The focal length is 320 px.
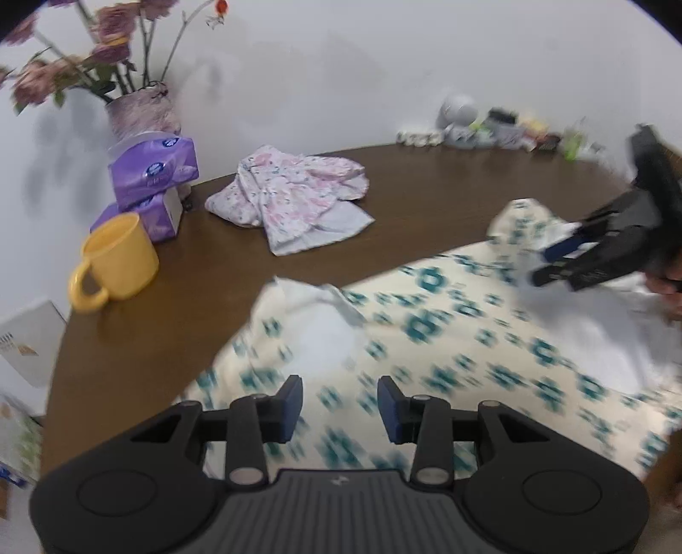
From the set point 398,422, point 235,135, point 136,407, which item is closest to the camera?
point 398,422

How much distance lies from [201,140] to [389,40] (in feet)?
1.52

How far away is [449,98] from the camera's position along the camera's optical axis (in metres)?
0.62

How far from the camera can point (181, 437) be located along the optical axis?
0.07m

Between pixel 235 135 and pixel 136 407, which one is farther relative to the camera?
pixel 235 135

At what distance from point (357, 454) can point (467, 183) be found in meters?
0.51

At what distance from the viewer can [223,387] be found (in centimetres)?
23.2

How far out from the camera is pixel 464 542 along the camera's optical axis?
0.04m

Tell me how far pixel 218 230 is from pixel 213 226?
0.059ft

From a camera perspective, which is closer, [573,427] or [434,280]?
[573,427]

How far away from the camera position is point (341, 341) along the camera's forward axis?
0.940ft

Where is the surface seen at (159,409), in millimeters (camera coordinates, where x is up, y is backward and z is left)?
(-93, -247, 167)

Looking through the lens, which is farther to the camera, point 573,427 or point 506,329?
point 506,329

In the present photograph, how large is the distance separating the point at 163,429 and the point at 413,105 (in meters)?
0.80

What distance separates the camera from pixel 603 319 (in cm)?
27.4

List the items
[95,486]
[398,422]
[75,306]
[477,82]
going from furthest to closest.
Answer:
[477,82]
[75,306]
[398,422]
[95,486]

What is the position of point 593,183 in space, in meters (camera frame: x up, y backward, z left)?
(0.319, -0.571, -0.646)

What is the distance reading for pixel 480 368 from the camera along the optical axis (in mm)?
255

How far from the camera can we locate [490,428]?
7.7 centimetres

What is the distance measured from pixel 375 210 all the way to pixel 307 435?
34.1 cm

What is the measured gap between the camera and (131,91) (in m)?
0.34

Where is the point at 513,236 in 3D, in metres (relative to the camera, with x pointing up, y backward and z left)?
(0.093, -0.358, -0.222)

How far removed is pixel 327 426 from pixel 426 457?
0.17 m
